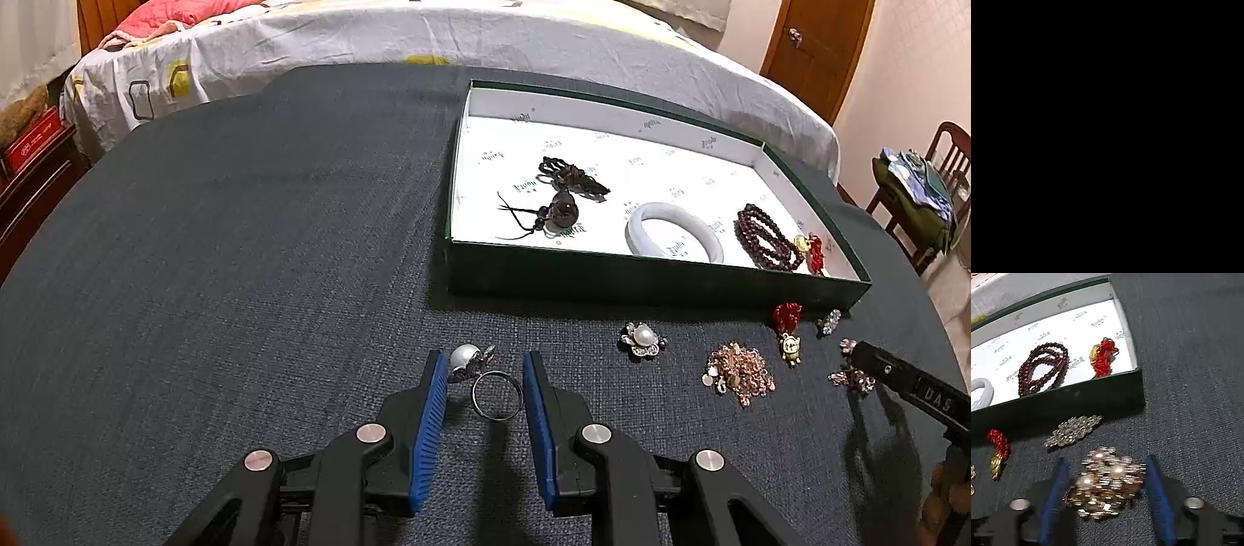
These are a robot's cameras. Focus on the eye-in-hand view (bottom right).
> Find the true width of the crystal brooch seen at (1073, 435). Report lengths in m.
roughly 0.016 m
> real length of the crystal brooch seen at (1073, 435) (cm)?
roughly 4.4 cm
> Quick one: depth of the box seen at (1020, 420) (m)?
roughly 0.158 m
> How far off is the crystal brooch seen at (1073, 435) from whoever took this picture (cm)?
roughly 14.9 cm
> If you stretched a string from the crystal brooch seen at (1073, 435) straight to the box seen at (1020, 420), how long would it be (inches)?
roughly 1.8 in
